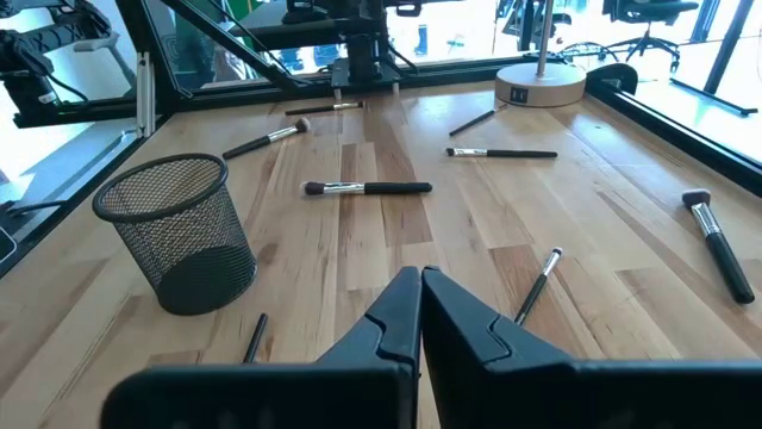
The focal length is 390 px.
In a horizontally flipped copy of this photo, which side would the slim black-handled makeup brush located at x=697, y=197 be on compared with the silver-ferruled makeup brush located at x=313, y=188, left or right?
Left.

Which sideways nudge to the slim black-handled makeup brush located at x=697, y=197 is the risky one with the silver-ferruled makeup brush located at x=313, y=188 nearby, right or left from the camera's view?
Left.

